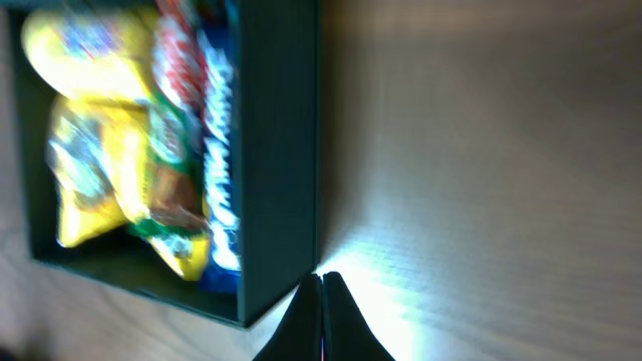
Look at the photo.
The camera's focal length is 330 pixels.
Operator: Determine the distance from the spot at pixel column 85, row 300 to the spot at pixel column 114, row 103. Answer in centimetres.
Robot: Around 26.3 centimetres.
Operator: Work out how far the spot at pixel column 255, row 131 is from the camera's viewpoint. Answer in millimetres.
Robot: Around 154 millimetres.
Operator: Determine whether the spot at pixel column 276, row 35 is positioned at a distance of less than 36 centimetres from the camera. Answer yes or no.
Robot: Yes.
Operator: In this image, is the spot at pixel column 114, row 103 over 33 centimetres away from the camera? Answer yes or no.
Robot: No.
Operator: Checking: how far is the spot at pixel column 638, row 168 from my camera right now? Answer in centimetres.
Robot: Around 14.7 centimetres.
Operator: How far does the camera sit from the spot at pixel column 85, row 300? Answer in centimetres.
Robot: Around 35.2 centimetres.
